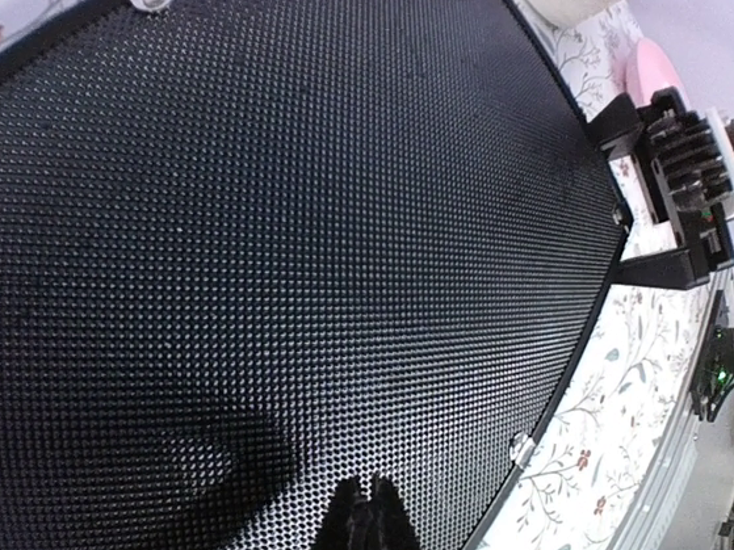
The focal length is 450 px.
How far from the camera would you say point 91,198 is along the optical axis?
8.4 centimetres

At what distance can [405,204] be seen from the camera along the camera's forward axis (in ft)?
0.424

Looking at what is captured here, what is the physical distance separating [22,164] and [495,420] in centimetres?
15.4

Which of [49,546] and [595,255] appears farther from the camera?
[595,255]

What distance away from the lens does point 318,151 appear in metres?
0.115

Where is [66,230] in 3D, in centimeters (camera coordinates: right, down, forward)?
(-6.4, -0.9, 8.0)

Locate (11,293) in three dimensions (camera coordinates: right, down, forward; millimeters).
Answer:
(-73, 4, 72)

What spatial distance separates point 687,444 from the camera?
418 millimetres

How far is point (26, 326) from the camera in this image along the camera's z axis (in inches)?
2.90

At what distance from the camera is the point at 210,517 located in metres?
0.089

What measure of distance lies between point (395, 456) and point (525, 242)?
0.293 feet

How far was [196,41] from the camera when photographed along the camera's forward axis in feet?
0.322

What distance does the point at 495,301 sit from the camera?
0.146m

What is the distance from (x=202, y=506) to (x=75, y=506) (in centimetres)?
2.9

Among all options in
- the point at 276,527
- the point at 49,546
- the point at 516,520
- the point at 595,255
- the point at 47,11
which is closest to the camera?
the point at 49,546

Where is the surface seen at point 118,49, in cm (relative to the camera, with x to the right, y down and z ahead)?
(-5.9, -5.4, 8.7)

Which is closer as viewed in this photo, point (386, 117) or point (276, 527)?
point (276, 527)

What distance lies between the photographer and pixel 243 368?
0.098 metres

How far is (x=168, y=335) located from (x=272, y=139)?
54mm

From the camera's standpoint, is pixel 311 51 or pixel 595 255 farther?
pixel 595 255

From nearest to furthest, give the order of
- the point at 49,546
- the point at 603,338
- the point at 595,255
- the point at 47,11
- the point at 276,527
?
the point at 49,546
the point at 276,527
the point at 47,11
the point at 595,255
the point at 603,338

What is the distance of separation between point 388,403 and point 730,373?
0.572 m

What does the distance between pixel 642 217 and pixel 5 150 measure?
44.4cm
